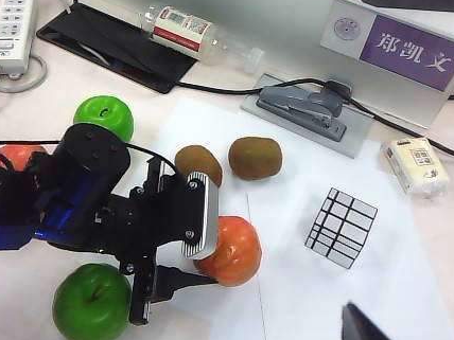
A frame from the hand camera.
Depth reading at the green apple located at (90, 309)? Roughly is fine.
Roughly 18 inches from the viewpoint.
Exercise: find the lateral displacement from the fingertips to the green apple located at (90, 309). Roughly is fine.
It's 4 inches left.
